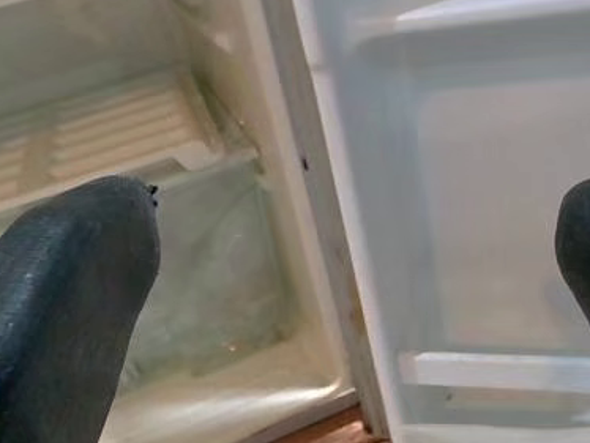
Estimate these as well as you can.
Tell me how far into the scene the point at [376, 363] sits, measured from the camera. (Unit: cm) Answer: 42.5 centimeters
How far away does the point at [437, 167] sit from the point where this was shot (cm)? Answer: 36.2 centimeters
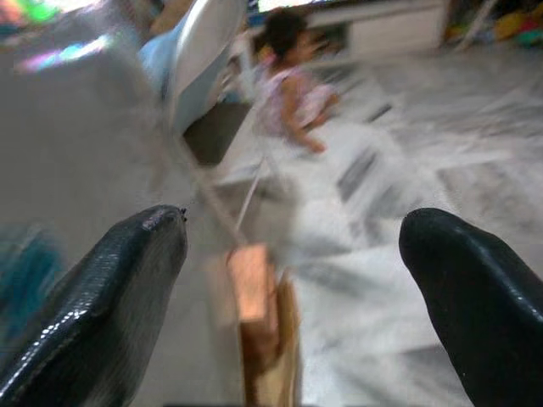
Tell me how far into the scene the point at [227, 158] sits, measured from the camera. (Unit: cm) Answer: 86.7 centimeters
How far away does the point at [230, 156] sit from the point where this was shot (cm)? Answer: 88.1 centimeters
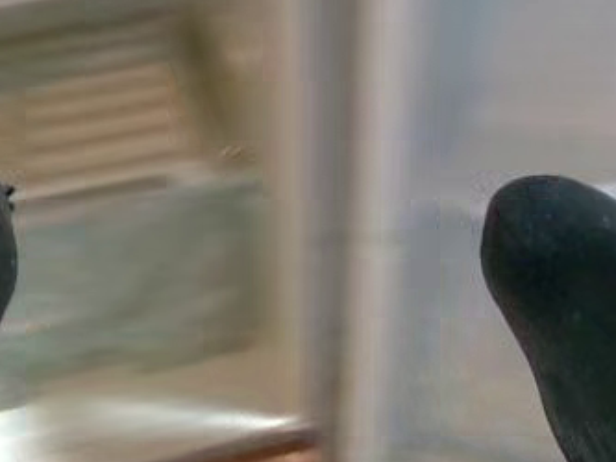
Tell me how far into the scene the point at [200, 193] sits, measured from the camera. (Unit: cm) Answer: 57.9 centimeters
How far away does the point at [398, 12] sit from the point where this was shot (cm)? Answer: 27.9 centimeters
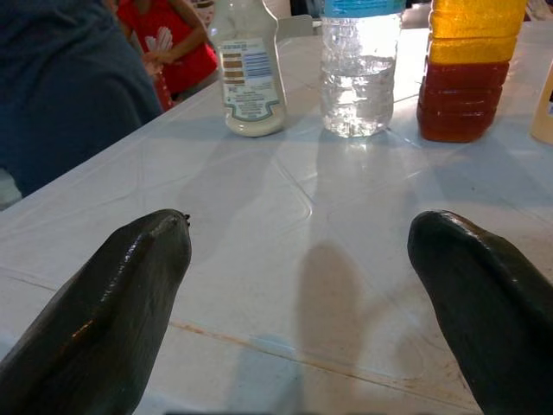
Tell me how far into the scene the point at [332, 401] sits, measured from the camera. (Unit: cm) Answer: 12.8 centimeters
How far away does the point at [154, 163] sit from the point where this was shot (cm)? Answer: 30.7 centimeters
